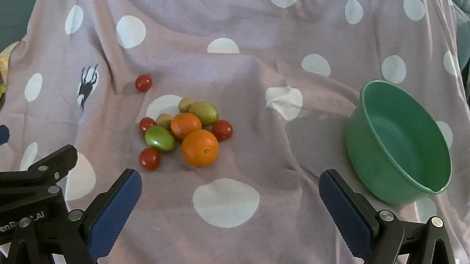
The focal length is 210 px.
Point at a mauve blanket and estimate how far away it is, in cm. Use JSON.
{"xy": [267, 13], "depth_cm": 40.4}
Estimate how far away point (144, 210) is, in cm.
19.1
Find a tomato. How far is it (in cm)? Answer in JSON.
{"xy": [150, 158], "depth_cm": 24.9}
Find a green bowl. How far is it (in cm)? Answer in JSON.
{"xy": [397, 150], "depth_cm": 28.0}
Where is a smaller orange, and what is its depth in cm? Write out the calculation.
Pixel: (184, 123)
Opposite edges: (172, 131), (197, 117)
Size in pixels = sqrt((197 - 172)^2 + (131 - 117)^2) = 29 px
True size: about 3.8 cm
Depth = focal length * true size / size in pixels = 210 * 3.8 / 29 = 27.5 cm
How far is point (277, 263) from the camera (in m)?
0.174
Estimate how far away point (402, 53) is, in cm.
36.3
